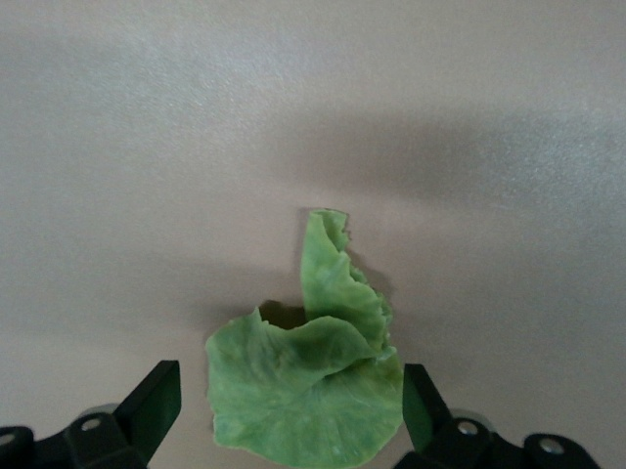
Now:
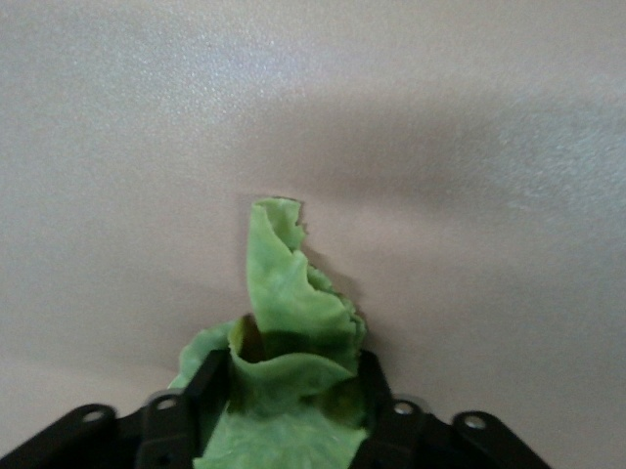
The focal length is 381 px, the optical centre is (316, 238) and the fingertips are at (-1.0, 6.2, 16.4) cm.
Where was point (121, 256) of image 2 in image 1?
[187, 253]
